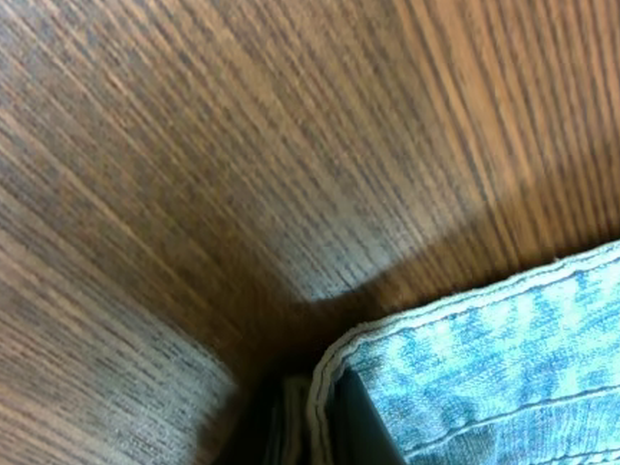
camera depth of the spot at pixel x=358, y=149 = 83 mm
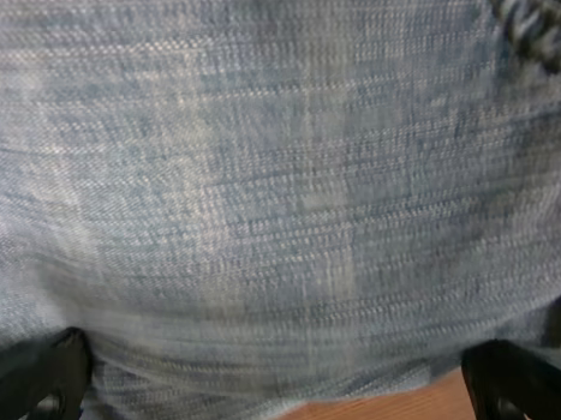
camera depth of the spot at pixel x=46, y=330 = 91 mm
